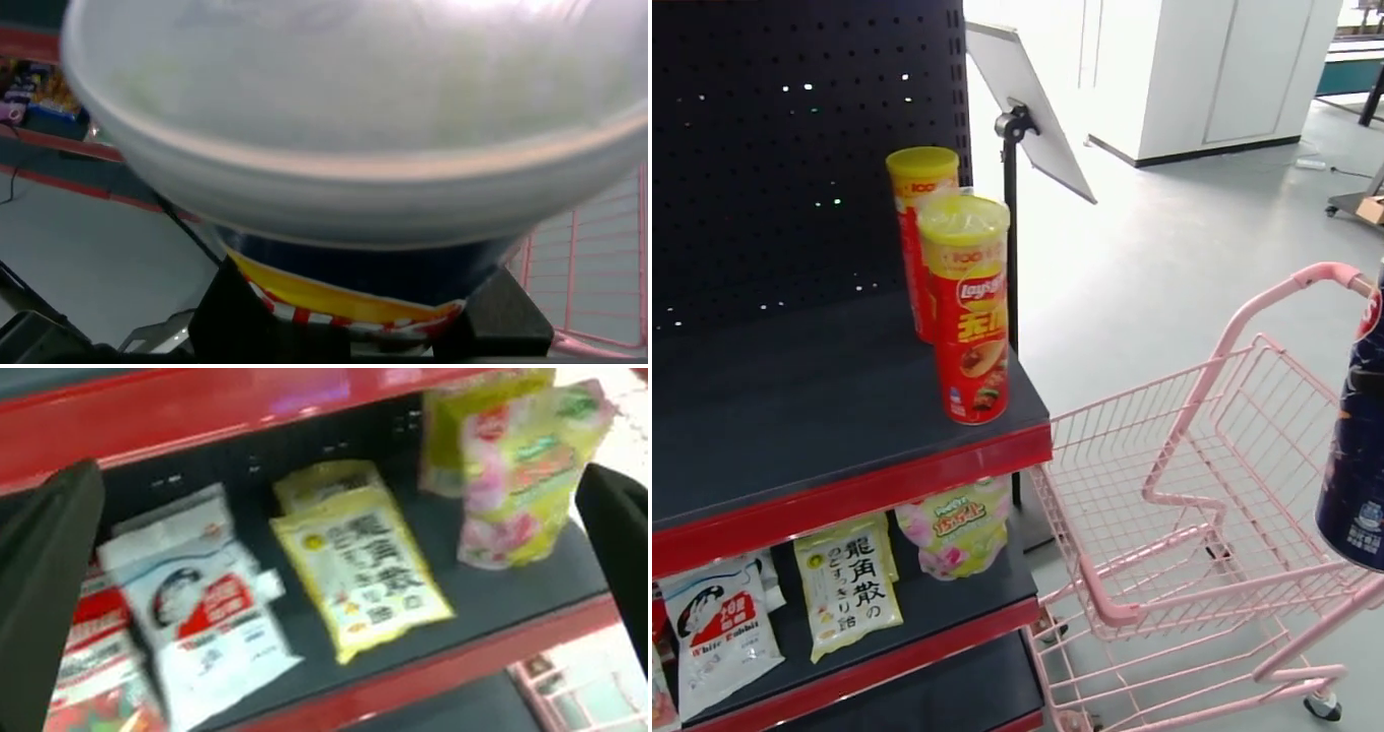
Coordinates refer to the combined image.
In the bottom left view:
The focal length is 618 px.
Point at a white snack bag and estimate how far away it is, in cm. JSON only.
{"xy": [197, 613], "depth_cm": 62.1}
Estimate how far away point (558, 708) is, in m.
1.02
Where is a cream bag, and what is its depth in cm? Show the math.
Location: (353, 567)
Edge pixels: (309, 595), (416, 542)
Span in the image = sqrt((416 - 309)^2 + (595 - 542)^2) = 119 px
Physical span: about 13.7 cm
Distance from the camera = focal length * physical span / span in the image = 618 * 13.7 / 119 = 71.1 cm
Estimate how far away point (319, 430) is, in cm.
75.9
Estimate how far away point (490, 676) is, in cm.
100.6
